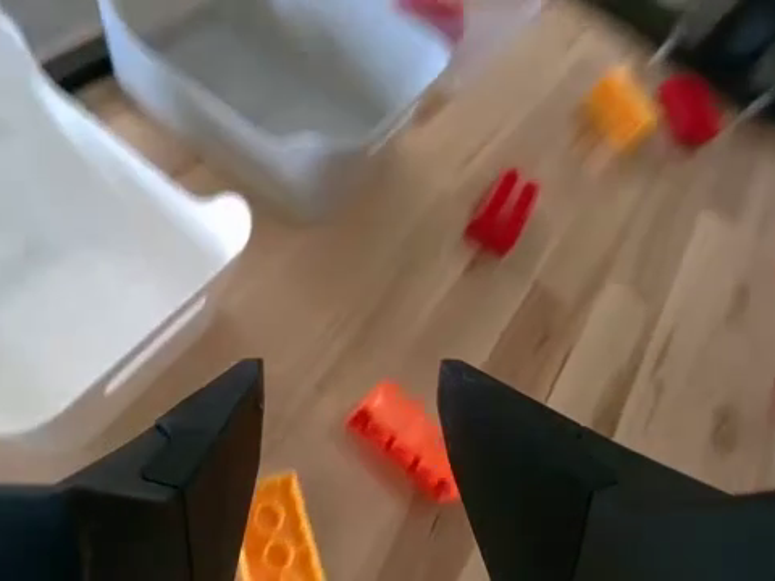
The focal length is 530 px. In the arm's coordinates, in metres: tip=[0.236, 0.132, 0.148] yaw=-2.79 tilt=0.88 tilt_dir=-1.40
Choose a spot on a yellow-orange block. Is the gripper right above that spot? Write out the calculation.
Yellow-orange block: pixel (276, 526)
Spot straight below the gripper: (266, 496)
Offset right in the image ~ 0.005 m
Offset up in the image ~ -0.013 m
Image right, in the arm's axes = (cos(yaw), sin(yaw)) = (cos(-2.79), sin(-2.79)) = (-0.939, -0.344)
Image up, in the arm's axes = (-sin(yaw), cos(yaw)) = (0.344, -0.939)
Move = offset right * image right + offset up * image up = 0.005 * (-0.939, -0.344) + (-0.013) * (0.344, -0.939) = (-0.009, 0.010) m
Goal = tip + move = (0.236, 0.132) + (-0.009, 0.010) = (0.227, 0.142) m
Length of the move = sqrt((-0.009)**2 + 0.010**2) = 0.013 m
Lined up (within 0.02 m)? 0.013 < 0.02, so yes
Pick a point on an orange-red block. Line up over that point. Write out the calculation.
Orange-red block: pixel (402, 438)
Spot straight below the gripper: (266, 496)
Offset right in the image ~ 0.064 m
Offset up in the image ~ 0.027 m
Image right, in the arm's axes = (cos(yaw), sin(yaw)) = (cos(-2.79), sin(-2.79)) = (-0.939, -0.344)
Image up, in the arm's axes = (-sin(yaw), cos(yaw)) = (0.344, -0.939)
Move = offset right * image right + offset up * image up = 0.064 * (-0.939, -0.344) + 0.027 * (0.344, -0.939) = (-0.051, -0.047) m
Goal = tip + move = (0.236, 0.132) + (-0.051, -0.047) = (0.185, 0.085) m
Length of the move = sqrt((-0.051)**2 + (-0.047)**2) = 0.069 m
Lined up before the move (within 0.02 m)? 0.069 >= 0.02, so no
